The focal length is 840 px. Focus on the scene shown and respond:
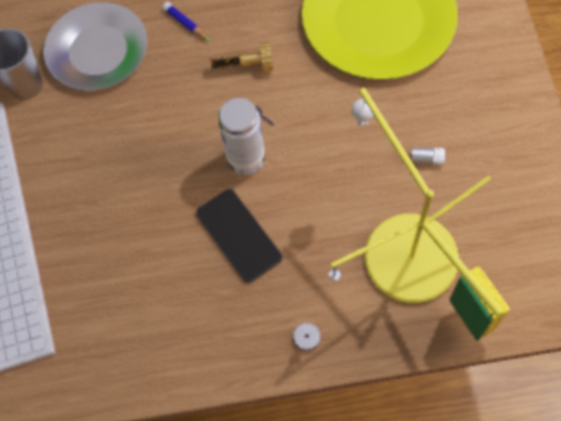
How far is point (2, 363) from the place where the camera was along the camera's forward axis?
3.974ft

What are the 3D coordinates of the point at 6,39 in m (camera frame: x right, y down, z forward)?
(-0.437, -0.274, 1.333)

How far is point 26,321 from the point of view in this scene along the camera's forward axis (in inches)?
48.55

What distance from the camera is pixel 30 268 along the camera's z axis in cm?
126.4

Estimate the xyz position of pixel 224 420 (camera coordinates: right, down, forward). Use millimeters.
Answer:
(-125, 474, 1930)

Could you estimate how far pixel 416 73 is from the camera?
1378 mm

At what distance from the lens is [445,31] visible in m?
1.38

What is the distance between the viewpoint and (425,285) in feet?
4.02

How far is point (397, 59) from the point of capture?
1.38 meters

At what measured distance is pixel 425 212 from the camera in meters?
1.07

